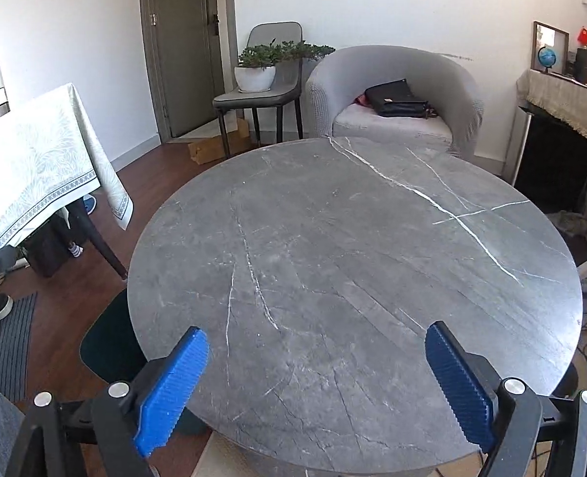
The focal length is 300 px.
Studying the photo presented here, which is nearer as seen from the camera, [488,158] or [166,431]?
[166,431]

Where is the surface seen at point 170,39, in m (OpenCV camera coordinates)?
(-1.073, -1.675, 1.982)

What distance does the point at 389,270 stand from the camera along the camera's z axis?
0.780 ft

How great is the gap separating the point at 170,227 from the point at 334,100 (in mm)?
1025

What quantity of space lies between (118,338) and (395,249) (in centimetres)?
61.3

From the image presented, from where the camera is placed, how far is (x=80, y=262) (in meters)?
1.118

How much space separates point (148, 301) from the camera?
228 millimetres

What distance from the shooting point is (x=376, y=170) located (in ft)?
1.278

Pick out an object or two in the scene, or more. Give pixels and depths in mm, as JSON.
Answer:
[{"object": "bin", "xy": [109, 343], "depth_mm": 535}]

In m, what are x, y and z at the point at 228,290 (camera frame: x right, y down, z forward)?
(-0.052, 0.041, 0.234)

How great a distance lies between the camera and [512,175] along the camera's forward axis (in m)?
1.260

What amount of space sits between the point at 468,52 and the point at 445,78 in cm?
40.4

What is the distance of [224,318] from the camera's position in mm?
212

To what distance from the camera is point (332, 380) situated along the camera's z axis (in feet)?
0.546

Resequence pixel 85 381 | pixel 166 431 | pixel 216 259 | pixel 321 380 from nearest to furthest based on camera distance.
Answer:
pixel 166 431, pixel 321 380, pixel 216 259, pixel 85 381

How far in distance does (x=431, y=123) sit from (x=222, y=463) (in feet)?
4.465

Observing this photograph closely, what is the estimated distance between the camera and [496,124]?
4.407 ft

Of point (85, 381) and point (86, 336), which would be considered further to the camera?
point (85, 381)
